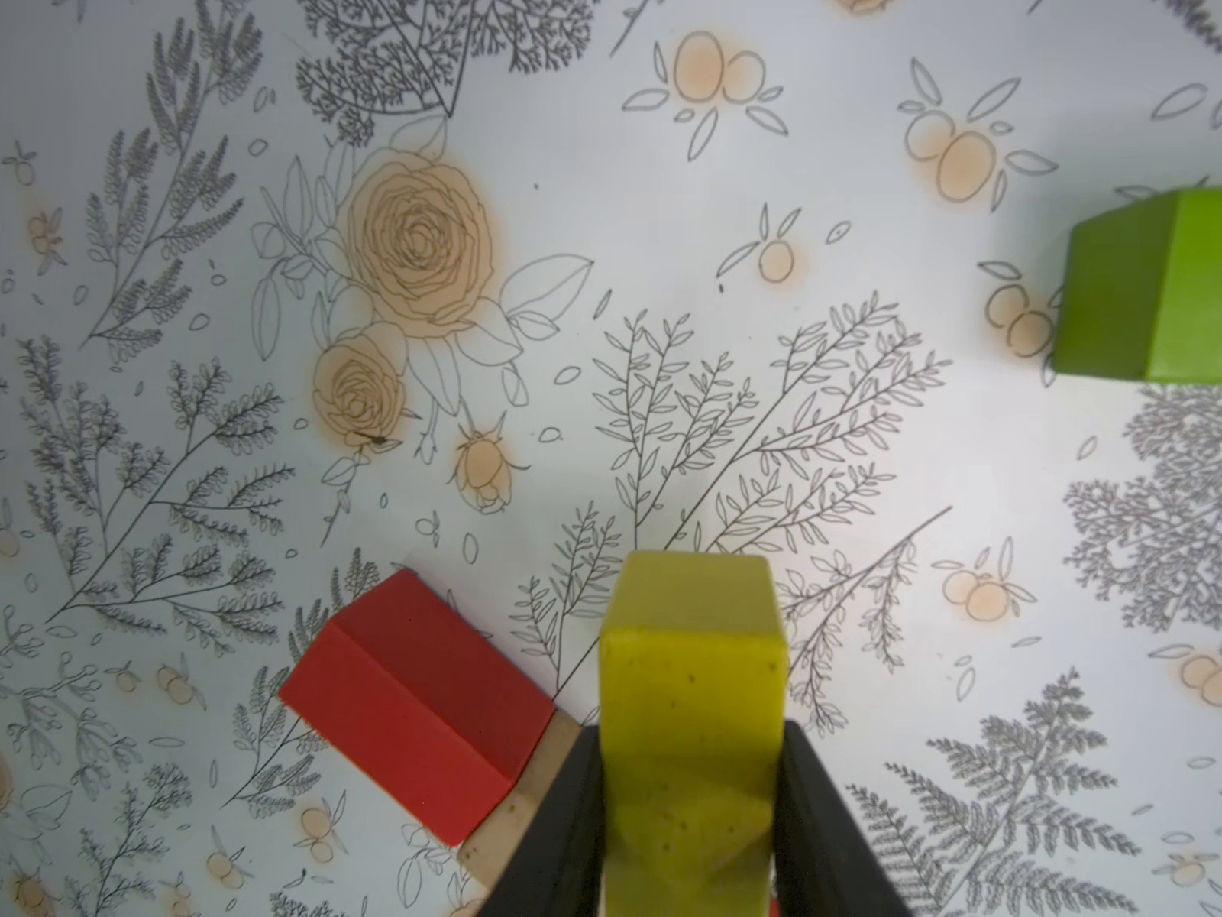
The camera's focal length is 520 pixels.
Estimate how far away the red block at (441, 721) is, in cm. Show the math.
Physical size ≈ 5.7 cm
Opposite edges: (329, 620), (513, 786)
Apparent size = √((513 - 329)² + (786 - 620)²) = 248 px
Distance = focal length × physical size / apparent size = 520 × 5.7 / 248 = 12.0 cm
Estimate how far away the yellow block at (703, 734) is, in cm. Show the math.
Physical size ≈ 2.7 cm
Opposite edges: (601, 734), (781, 734)
Apparent size = 781 - 601 = 180 px
Distance = focal length × physical size / apparent size = 520 × 2.7 / 180 = 7.8 cm
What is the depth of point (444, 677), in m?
0.13
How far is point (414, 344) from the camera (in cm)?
13.5
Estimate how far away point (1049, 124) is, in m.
0.11
